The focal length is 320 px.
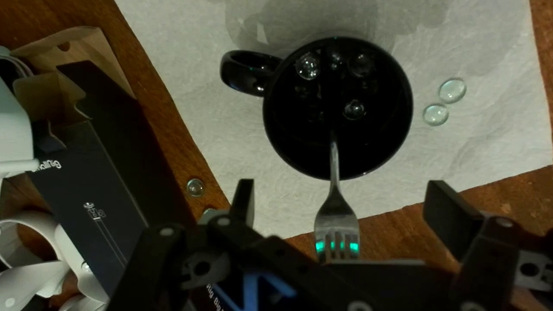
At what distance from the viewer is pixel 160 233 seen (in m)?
0.10

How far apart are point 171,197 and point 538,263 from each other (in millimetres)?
276

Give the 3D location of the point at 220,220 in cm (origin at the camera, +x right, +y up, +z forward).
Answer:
(-2.1, -2.3, 11.3)

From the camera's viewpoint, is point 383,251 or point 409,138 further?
point 383,251

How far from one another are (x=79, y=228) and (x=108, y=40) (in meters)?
0.16

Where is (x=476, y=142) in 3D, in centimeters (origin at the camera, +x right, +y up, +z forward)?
(16.4, 1.2, 26.3)

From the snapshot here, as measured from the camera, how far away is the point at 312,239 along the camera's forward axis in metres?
0.33

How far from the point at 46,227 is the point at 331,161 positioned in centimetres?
33.0

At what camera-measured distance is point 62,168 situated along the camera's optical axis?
25.2 centimetres

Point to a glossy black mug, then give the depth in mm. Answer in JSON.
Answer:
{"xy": [293, 144], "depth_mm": 199}

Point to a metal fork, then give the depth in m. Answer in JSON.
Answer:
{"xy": [337, 214], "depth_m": 0.172}

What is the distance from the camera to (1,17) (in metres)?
0.28

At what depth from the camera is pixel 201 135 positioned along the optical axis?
0.963ft

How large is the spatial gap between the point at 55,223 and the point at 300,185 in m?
0.28

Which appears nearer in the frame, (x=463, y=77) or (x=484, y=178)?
(x=463, y=77)

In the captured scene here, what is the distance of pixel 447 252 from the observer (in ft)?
1.02

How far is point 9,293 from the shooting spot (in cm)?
31.3

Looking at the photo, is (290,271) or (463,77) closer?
(290,271)

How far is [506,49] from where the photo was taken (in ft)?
0.76
